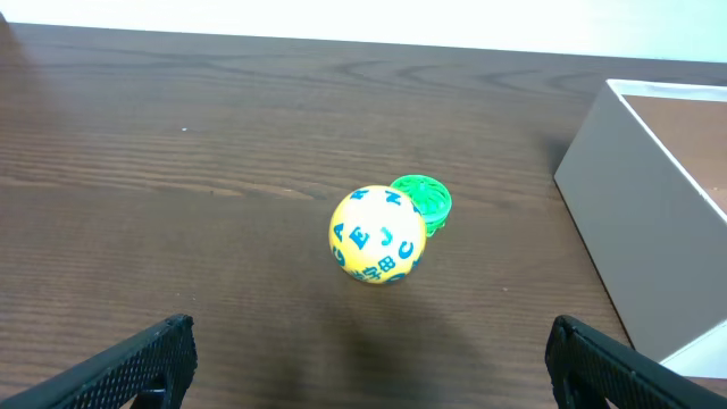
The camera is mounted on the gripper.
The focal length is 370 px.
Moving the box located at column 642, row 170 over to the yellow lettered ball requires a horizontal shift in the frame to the left.
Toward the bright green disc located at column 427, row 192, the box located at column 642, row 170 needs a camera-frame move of 5.1 inches to the left, 0.5 inches down and 2.1 inches forward.
